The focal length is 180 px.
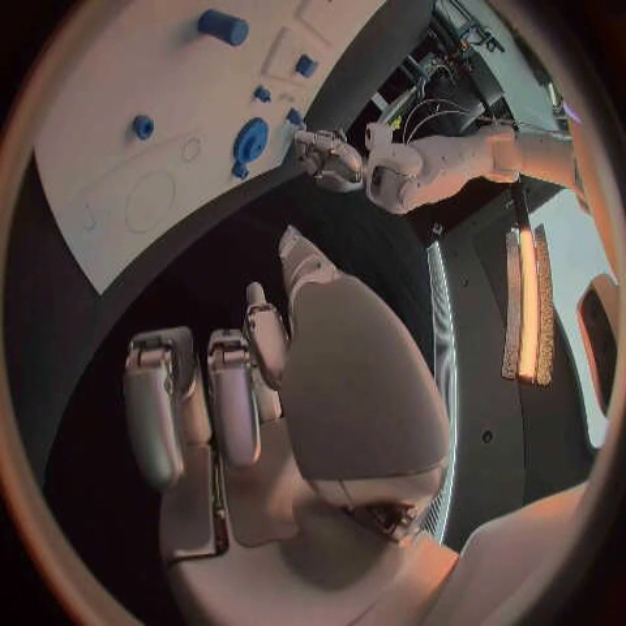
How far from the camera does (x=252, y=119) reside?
180 mm

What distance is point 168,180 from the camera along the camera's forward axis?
0.450 ft

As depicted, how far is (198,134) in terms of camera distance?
13.1cm
